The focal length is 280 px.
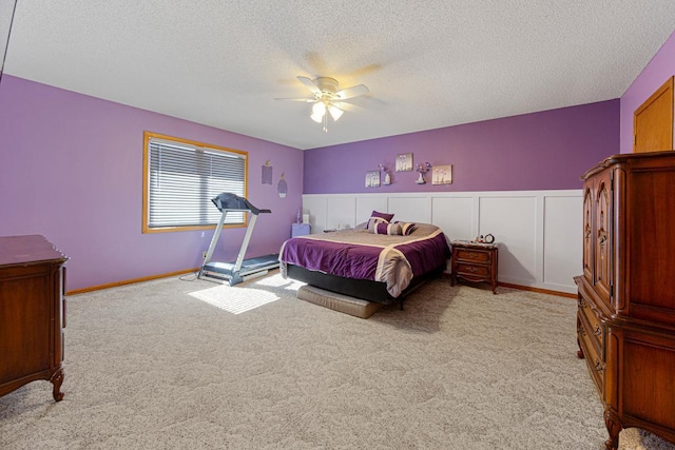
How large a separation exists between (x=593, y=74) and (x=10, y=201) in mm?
6279

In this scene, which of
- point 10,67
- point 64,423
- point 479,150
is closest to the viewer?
point 64,423

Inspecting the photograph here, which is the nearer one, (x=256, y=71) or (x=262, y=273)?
(x=256, y=71)

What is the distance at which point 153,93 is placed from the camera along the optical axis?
3402mm

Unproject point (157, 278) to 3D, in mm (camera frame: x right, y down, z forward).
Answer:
(-2732, 817, 4188)

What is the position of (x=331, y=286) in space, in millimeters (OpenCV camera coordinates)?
(-68, 714, 3215)

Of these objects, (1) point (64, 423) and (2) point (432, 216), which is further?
(2) point (432, 216)

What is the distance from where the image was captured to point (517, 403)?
1.64 metres

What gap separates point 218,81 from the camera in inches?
121

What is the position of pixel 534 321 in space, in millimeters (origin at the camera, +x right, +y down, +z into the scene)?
(2004, 989, 2809)

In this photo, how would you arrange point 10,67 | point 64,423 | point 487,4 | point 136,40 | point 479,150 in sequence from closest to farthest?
1. point 64,423
2. point 487,4
3. point 136,40
4. point 10,67
5. point 479,150

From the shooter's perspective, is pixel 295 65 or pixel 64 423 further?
pixel 295 65

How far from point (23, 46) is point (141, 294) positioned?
8.81 ft

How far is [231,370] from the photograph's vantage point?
1.94 meters

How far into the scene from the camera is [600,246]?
5.06 ft

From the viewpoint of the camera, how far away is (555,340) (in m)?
2.40

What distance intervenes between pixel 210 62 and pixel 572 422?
383 centimetres

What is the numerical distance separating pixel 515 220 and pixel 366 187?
8.65 ft

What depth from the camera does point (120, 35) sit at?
7.41 feet

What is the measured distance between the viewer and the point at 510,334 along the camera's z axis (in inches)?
99.3

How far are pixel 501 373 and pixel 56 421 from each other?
8.80 ft

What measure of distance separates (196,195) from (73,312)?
2.33 m

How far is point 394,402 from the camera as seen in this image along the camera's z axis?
64.6 inches
